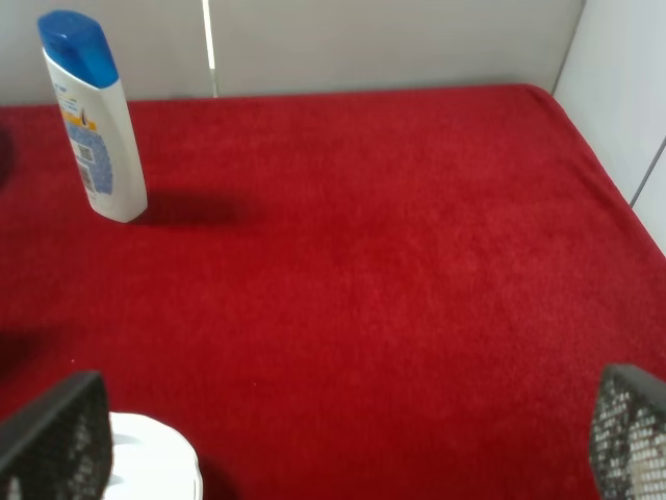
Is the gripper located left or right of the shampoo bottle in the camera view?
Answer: right
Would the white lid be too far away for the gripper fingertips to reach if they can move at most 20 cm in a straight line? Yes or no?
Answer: yes
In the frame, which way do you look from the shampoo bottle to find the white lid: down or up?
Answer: down
